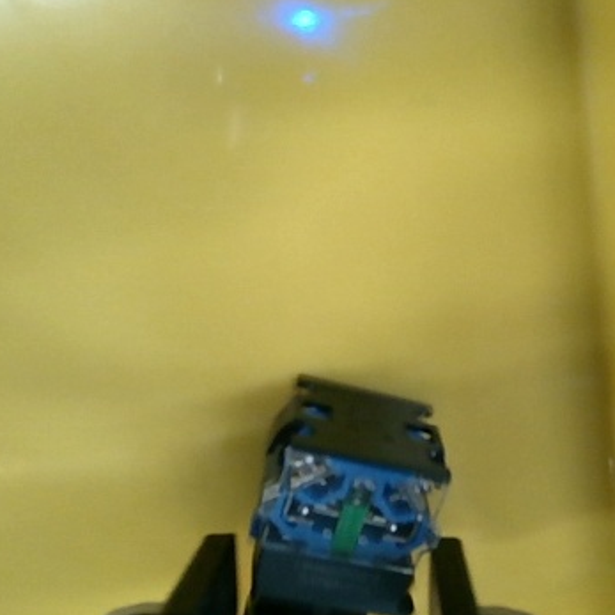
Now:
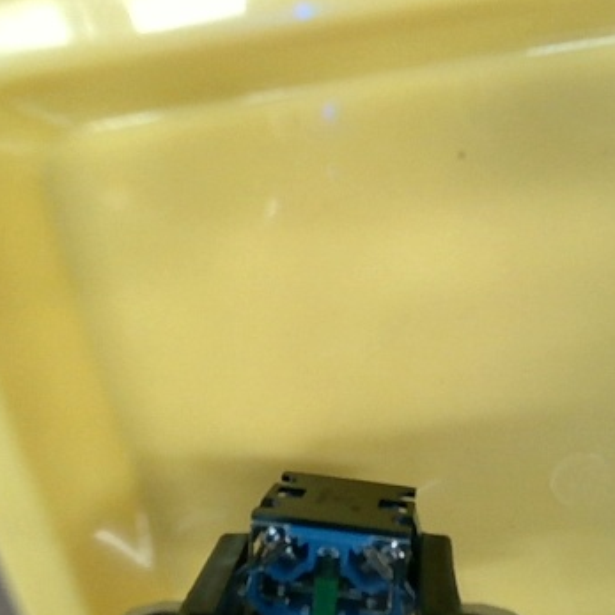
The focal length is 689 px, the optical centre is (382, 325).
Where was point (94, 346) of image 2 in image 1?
out of view
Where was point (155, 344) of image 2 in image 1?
out of view
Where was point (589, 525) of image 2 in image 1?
out of view
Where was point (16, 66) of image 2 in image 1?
out of view
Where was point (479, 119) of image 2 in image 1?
out of view
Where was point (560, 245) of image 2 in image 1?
out of view
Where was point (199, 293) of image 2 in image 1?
out of view
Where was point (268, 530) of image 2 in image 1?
moved
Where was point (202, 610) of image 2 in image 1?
on the gripper
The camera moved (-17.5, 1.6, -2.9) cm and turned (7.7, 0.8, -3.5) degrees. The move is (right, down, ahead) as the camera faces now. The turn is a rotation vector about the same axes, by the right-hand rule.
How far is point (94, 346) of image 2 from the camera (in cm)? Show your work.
In image 1: out of view, so can't triangulate
Depth ≈ 16.4 cm
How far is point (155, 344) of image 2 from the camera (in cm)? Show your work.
In image 1: out of view, so can't triangulate
Depth ≈ 16.6 cm
